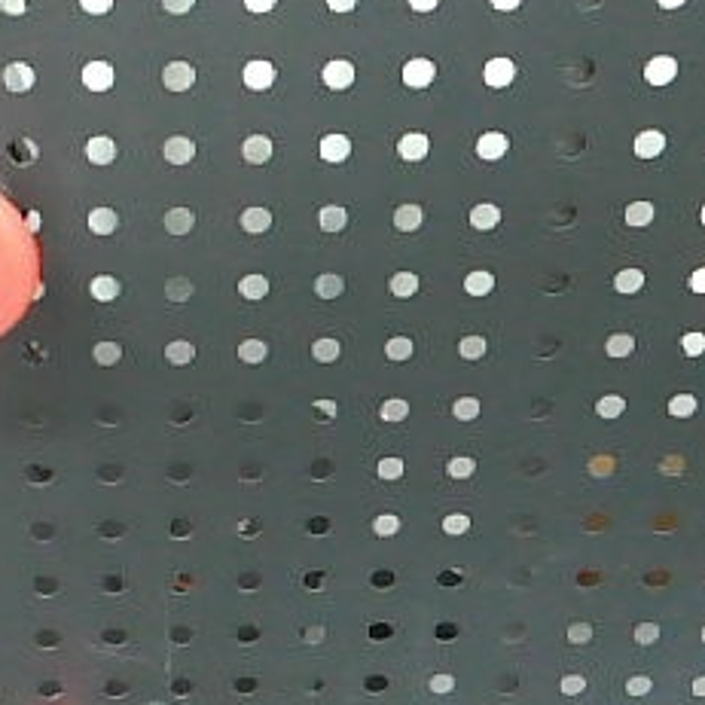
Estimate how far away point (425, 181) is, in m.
0.306
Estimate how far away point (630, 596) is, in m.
0.357
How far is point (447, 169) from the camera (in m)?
0.304
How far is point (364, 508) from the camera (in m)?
0.342
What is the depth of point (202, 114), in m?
0.299
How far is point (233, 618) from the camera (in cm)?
35.7
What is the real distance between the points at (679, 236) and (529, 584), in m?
0.093
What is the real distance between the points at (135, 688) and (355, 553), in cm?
6.5
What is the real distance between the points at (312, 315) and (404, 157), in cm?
4.0
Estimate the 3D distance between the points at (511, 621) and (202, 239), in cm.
12.6
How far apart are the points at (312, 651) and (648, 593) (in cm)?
8.1
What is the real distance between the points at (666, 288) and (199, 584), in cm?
12.5
